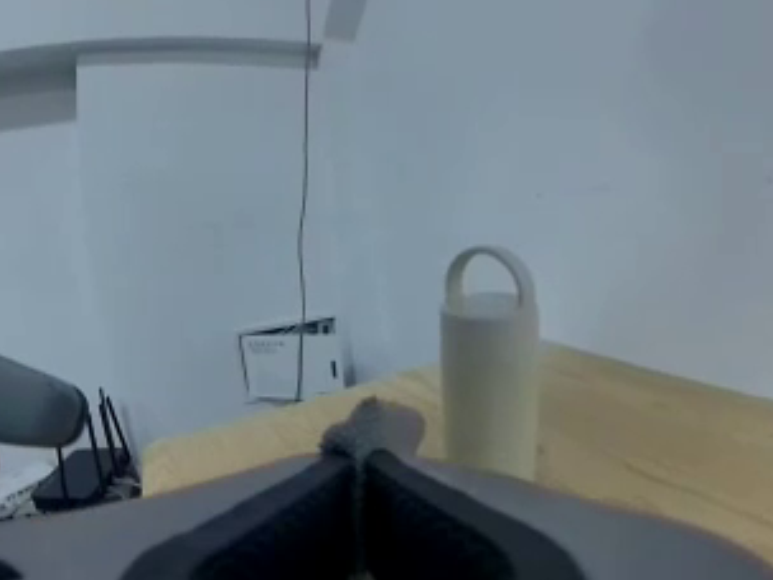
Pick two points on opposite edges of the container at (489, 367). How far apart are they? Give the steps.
Real span ≈ 5.7 cm
Opposite edges: (441, 362), (540, 362)
Apparent span = 540 − 441 = 99 px
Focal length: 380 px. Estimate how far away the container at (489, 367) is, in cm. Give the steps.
Depth = focal length × real span ÷ apparent span = 380 × 5.7 ÷ 99 = 21.9 cm
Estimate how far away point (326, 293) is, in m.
1.138
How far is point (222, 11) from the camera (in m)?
0.875
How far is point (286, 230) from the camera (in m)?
1.063
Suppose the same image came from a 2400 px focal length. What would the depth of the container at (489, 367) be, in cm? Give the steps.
Depth = focal length × real span ÷ apparent span = 2400 × 5.7 ÷ 99 = 138.2 cm
